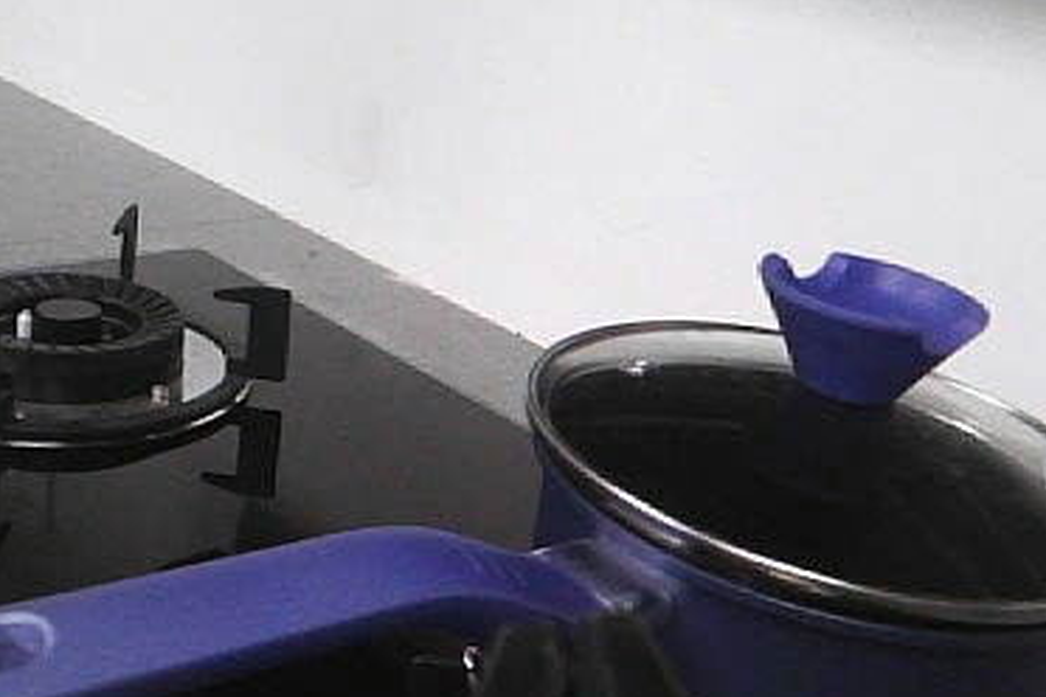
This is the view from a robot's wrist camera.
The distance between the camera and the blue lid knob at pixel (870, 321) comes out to 0.346 m.
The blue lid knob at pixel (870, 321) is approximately 0.052 m in width.
